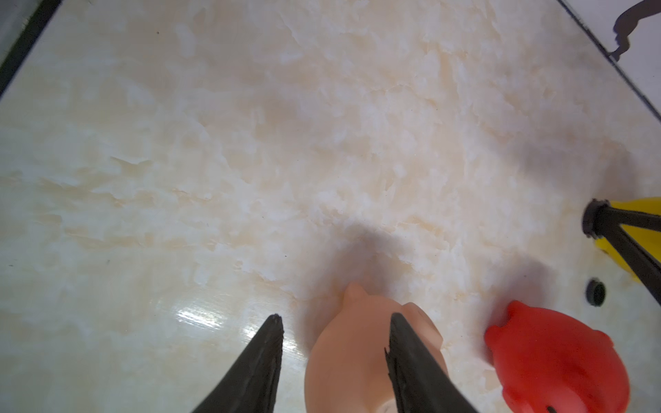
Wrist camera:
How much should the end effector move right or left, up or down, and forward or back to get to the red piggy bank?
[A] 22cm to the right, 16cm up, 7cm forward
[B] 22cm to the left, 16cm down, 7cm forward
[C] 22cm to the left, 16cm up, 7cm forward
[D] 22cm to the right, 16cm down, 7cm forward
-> [D] 22cm to the right, 16cm down, 7cm forward
